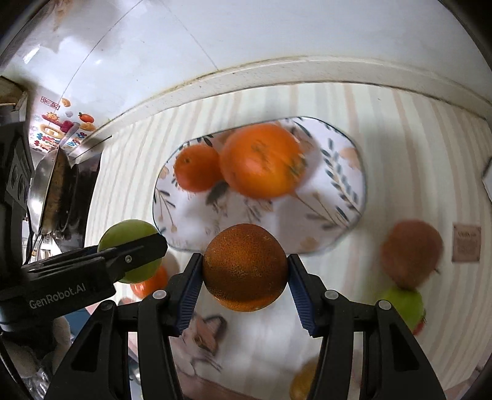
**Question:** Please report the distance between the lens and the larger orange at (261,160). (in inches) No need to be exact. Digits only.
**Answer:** 6

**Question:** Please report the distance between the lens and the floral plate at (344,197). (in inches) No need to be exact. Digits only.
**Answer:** 7

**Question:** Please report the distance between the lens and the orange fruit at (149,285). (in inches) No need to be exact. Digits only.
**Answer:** 9

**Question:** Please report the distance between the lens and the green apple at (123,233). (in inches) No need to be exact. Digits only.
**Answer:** 5

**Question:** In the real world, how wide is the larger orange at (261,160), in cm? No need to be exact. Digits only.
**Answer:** 8

